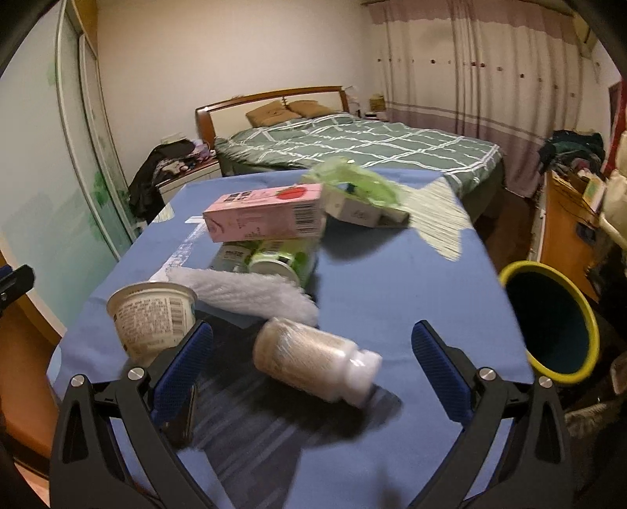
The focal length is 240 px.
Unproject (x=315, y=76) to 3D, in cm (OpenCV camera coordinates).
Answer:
(5.4, -223.8, 237.9)

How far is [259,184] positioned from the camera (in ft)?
1.630

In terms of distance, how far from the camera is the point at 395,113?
280.9cm

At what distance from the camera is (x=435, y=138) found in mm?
1591

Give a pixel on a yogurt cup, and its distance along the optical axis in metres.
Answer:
(153, 317), 0.151 metres

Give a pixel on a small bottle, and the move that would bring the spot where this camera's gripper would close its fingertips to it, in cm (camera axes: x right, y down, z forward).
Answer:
(314,362), offset (0.1, 3.1, 1.2)

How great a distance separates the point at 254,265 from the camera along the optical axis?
21.4 cm

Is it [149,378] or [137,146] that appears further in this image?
[137,146]

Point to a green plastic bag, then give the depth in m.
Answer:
(353,182), 0.293 m

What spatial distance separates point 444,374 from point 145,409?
106 millimetres

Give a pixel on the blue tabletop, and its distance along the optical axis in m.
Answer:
(392, 282), 0.249 m

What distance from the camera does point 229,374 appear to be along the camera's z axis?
0.182 m

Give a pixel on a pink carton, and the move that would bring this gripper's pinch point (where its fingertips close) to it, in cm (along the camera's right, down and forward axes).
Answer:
(267, 217), offset (-4.3, -7.3, 9.7)

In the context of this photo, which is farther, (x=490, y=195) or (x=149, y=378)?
(x=490, y=195)

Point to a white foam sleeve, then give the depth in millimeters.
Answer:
[243, 292], 164 millimeters

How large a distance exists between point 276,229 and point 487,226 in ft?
6.877

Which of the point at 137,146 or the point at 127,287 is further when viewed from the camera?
the point at 137,146

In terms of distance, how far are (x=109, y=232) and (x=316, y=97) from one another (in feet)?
8.646

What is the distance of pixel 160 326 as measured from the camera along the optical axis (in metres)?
0.153

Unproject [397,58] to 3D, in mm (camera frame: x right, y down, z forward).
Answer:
(1178, -2690, 2281)

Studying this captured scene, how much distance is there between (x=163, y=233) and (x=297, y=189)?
322 mm

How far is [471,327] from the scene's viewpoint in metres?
0.186

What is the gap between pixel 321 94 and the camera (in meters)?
2.499
